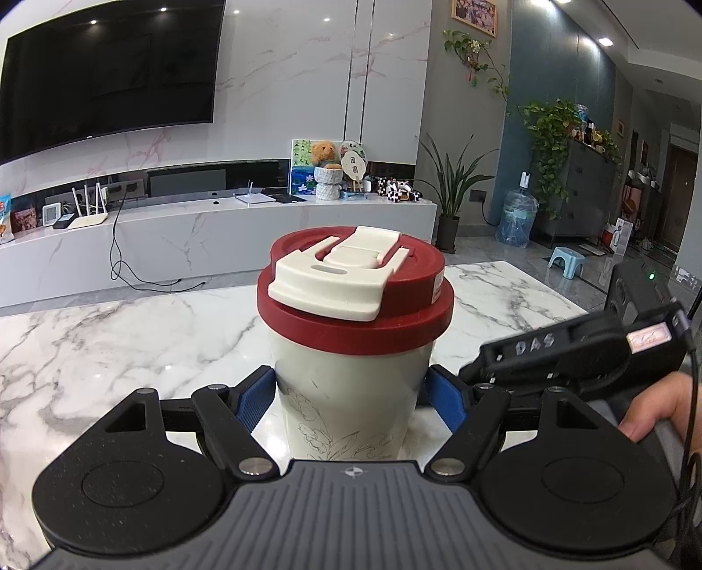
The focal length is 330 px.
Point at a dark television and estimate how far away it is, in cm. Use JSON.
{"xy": [120, 66], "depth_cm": 91.6}
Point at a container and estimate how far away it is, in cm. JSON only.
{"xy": [354, 305], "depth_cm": 9.8}
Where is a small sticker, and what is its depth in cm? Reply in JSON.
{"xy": [435, 297], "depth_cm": 11.2}
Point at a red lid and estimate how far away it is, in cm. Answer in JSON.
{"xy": [415, 313], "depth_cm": 10.6}
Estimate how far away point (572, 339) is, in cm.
14.6
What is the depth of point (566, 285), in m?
1.795
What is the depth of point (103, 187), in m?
1.208
